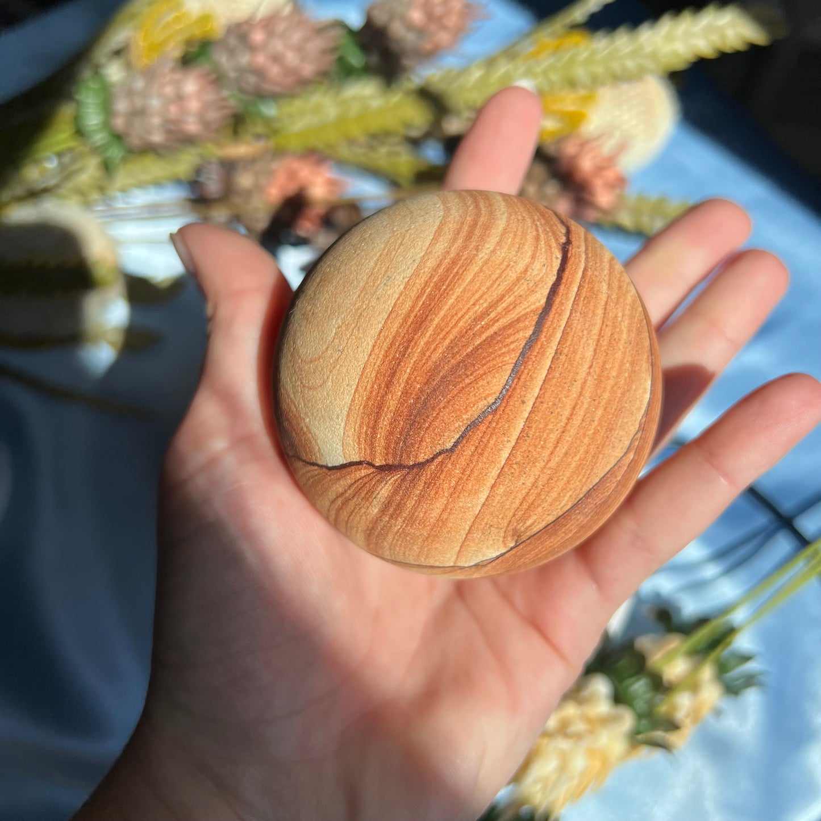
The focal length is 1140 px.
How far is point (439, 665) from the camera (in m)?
0.257
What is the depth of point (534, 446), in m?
0.207
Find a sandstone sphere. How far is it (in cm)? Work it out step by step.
Location: (468, 385)
Endpoints: (313, 503), (619, 267)
Apparent size = √((619 - 313)² + (503 - 267)²) = 386 px
Actual size ≈ 7.2 cm
Distance = focal length × actual size / apparent size = 1140 × 7.2 / 386 = 21.3 cm
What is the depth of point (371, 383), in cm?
21.0
